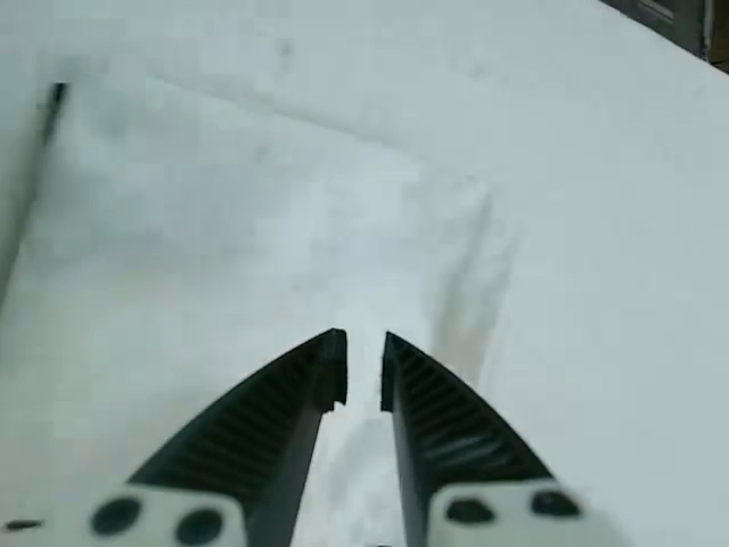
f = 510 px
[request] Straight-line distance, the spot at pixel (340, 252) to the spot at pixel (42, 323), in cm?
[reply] ~10.9 cm
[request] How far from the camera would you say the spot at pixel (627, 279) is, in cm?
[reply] ~27.7 cm
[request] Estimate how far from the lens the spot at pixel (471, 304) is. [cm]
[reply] ~23.9 cm
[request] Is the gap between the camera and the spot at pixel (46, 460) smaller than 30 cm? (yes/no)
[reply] yes
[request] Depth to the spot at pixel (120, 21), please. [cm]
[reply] ~19.2 cm
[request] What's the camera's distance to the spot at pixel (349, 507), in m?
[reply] ~0.211 m
